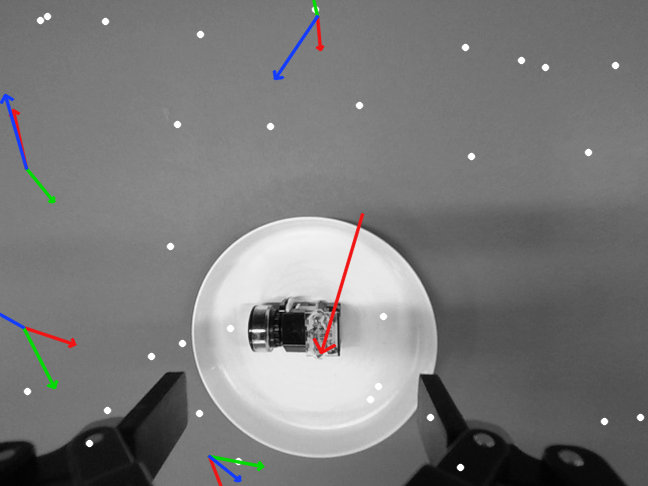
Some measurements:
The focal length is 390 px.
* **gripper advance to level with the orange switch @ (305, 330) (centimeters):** 11.7
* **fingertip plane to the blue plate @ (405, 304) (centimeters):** 13.0
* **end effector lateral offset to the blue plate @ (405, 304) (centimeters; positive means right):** 6.8
